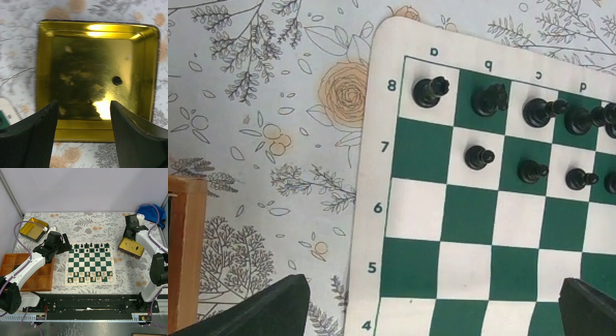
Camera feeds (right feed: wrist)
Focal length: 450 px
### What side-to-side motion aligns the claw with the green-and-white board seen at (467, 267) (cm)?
Right 1.9 centimetres

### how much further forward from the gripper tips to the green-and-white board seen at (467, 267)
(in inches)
About 3.5 inches

